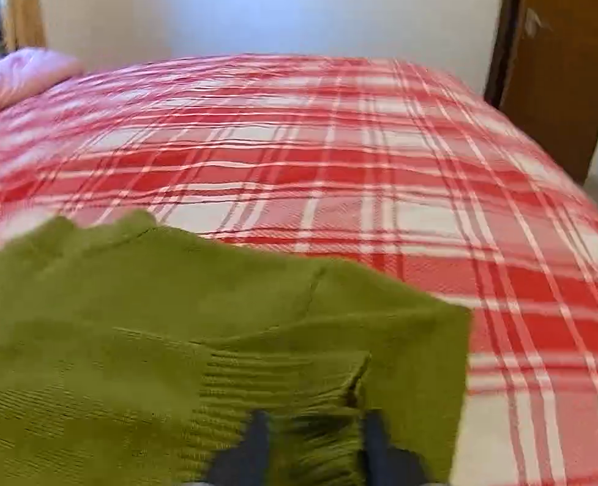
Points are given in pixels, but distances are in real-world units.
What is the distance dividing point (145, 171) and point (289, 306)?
0.792ft

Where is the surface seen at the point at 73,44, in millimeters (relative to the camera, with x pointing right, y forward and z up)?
(-1346, 1767, 1297)

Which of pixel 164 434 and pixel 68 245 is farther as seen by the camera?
pixel 68 245

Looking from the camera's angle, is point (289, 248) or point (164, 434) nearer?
point (164, 434)

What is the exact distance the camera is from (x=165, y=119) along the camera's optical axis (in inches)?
18.05

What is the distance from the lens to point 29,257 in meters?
0.211

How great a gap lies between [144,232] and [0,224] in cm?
19.6

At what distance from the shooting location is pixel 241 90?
0.604 metres

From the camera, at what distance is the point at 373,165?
1.072 ft

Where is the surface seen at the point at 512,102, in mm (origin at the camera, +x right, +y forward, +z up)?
(1173, 1792, 862)

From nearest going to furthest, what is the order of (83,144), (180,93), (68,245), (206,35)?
(68,245) → (83,144) → (180,93) → (206,35)

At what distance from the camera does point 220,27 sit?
1.861 m

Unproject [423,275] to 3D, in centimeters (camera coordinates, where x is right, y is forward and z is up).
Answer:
(6.9, 20.2, -1.7)

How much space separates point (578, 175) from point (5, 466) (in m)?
2.806

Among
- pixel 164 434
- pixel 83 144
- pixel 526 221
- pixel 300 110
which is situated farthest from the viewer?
pixel 300 110

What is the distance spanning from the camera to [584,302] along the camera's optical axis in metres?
0.187

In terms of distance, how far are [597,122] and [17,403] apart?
2754 mm

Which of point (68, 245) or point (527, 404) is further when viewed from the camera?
point (68, 245)

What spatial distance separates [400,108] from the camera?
513 mm

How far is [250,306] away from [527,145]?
500 mm

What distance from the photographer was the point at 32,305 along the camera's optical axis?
0.556 feet

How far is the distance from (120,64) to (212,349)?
95.04 inches

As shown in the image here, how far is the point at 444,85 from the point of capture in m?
0.715
